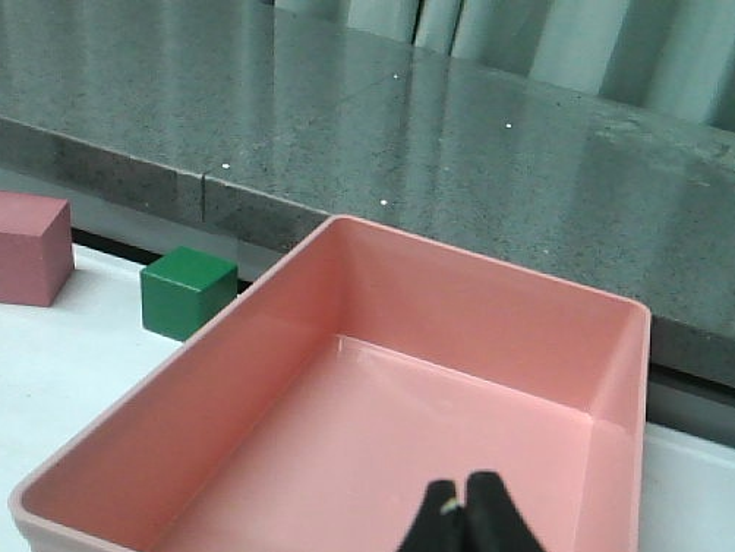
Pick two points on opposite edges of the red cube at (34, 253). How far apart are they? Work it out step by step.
True size ≈ 8.0 cm
Edge pixels: (34, 195), (34, 303)
Apparent size = 303 - 195 = 108 px
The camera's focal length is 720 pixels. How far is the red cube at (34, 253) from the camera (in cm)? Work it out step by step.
Distance = focal length · true size / apparent size = 720 · 8.0 / 108 = 53.3 cm
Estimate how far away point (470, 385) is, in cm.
54.9
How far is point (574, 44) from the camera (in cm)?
106.0
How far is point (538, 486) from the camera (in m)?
0.472
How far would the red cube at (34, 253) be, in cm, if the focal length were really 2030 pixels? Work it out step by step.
Distance = focal length · true size / apparent size = 2030 · 8.0 / 108 = 150.4 cm
